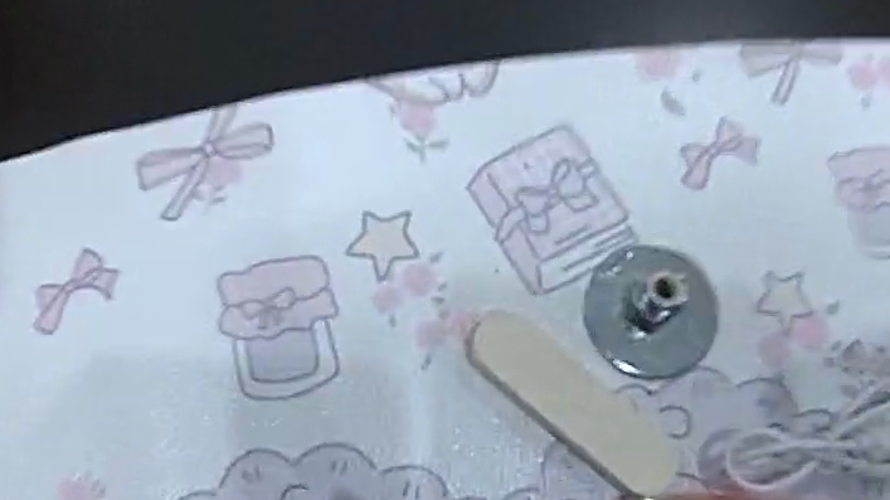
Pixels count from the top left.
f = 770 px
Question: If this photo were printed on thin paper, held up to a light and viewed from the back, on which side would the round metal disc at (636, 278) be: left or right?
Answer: left

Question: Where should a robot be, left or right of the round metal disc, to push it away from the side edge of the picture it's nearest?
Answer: right

